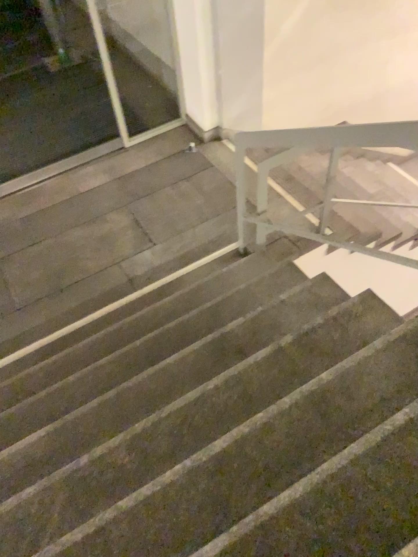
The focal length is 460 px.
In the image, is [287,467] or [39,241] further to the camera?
[39,241]

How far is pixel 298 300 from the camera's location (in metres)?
2.44

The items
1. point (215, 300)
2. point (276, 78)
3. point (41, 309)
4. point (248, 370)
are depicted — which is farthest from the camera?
point (276, 78)

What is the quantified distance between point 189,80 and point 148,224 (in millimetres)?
1378

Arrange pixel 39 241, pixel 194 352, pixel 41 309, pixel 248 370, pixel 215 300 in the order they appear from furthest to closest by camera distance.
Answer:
pixel 39 241
pixel 41 309
pixel 215 300
pixel 194 352
pixel 248 370

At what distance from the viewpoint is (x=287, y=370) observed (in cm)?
194

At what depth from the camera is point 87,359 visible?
2594 mm

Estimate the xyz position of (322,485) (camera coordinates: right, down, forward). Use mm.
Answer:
(336, 625, 1361)

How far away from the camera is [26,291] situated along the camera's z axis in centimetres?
339

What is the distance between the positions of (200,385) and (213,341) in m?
0.32

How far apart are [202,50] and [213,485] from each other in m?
3.37

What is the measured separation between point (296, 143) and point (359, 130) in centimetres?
39

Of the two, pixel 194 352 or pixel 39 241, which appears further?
pixel 39 241

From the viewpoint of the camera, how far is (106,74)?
12.7ft

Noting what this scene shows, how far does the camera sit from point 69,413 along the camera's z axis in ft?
7.12

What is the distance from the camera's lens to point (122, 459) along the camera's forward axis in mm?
1788

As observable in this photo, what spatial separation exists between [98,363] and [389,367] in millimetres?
1494

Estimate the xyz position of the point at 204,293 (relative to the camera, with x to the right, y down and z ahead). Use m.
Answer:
(-0.02, 0.13, 2.85)

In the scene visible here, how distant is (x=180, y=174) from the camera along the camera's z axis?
414 cm

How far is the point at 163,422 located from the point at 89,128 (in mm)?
3715

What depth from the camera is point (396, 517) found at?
49.9 inches

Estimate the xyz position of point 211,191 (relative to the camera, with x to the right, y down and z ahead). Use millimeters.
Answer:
(27, -694, 3953)

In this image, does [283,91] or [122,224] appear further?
[283,91]
